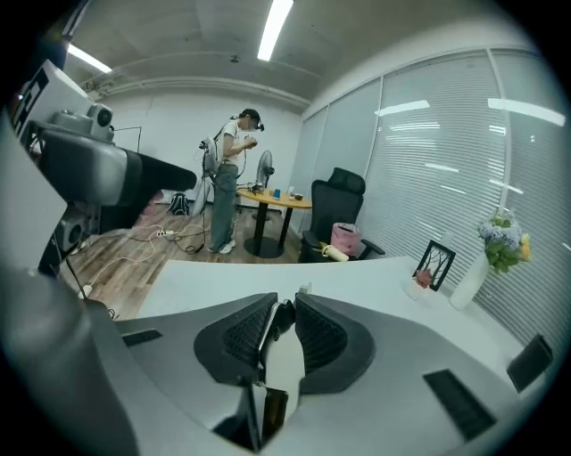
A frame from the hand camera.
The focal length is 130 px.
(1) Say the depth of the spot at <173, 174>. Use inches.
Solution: 4.6
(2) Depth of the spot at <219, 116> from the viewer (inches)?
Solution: 85.9
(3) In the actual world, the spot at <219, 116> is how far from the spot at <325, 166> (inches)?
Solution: 97.8
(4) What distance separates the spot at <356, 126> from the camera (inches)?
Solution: 47.0
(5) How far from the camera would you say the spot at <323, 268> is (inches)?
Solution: 13.5
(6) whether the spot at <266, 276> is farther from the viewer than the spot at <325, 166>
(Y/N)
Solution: N.
